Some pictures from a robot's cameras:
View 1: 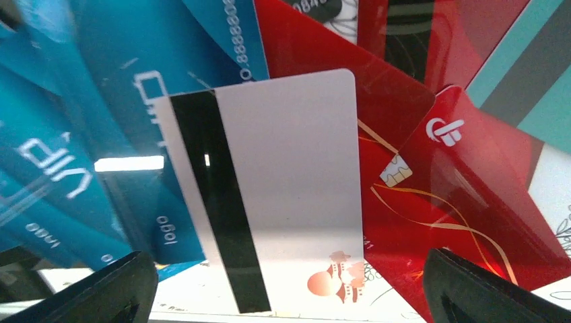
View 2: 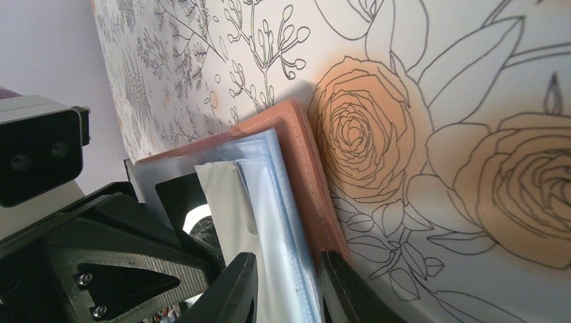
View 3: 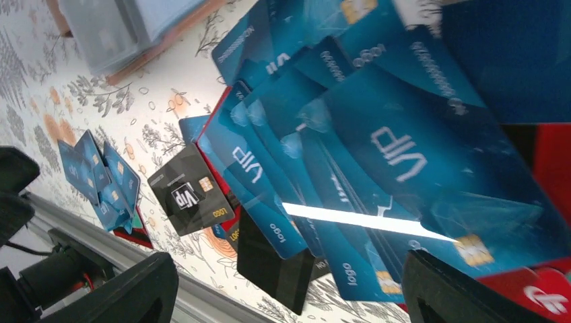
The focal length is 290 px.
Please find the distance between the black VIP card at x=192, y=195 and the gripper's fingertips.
12.6 cm
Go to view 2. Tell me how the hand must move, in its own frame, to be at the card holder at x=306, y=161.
Right: 0.4 cm, up: 3.4 cm and forward: 0.9 cm
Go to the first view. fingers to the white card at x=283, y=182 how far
2.9 cm
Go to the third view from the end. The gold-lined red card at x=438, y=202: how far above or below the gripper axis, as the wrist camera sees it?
Up: 2.1 cm
